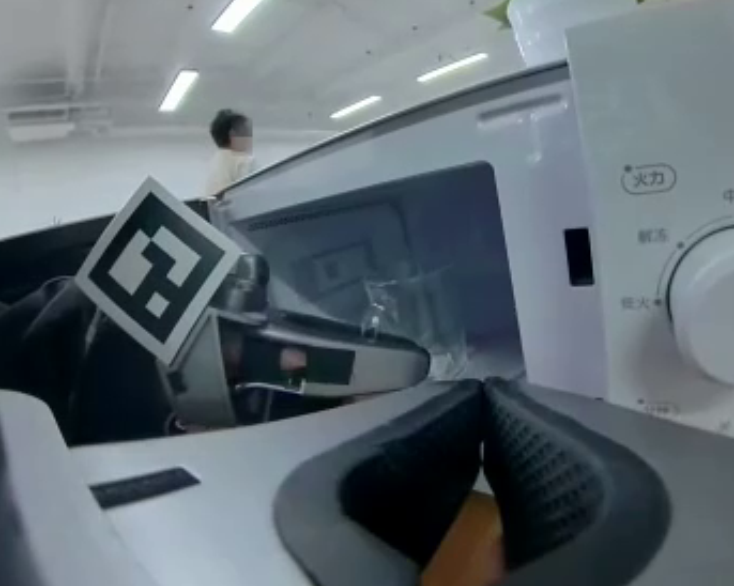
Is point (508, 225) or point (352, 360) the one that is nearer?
point (508, 225)

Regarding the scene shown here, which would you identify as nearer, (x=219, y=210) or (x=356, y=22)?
(x=219, y=210)

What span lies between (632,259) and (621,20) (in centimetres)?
6.5

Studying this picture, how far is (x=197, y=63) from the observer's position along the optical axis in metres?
4.156

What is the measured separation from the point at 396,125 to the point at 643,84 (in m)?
0.114

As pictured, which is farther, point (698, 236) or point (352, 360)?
point (352, 360)

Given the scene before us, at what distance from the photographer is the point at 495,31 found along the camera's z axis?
3.624 meters

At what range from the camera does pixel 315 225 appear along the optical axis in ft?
1.387

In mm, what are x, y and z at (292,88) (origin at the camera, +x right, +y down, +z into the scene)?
(-1598, -3610, 5426)

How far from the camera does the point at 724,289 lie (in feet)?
0.142

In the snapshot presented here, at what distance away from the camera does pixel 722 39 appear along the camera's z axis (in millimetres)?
28

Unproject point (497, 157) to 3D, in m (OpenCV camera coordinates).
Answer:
(0.050, -0.053, 0.112)

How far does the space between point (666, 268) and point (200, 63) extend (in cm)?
592.2

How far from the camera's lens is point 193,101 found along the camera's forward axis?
202.05 inches

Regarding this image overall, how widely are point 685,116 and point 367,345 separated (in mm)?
184

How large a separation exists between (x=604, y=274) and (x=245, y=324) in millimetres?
170

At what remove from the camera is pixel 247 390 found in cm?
19.4

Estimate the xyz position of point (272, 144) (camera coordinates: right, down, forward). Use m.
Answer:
(-1.881, -2.648, 5.840)

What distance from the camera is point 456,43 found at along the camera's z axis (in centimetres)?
404.7

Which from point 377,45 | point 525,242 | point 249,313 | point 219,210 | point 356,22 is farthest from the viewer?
point 377,45

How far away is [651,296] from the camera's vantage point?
0.065 meters

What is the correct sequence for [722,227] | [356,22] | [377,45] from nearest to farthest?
[722,227] → [356,22] → [377,45]

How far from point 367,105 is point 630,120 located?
6.375 metres
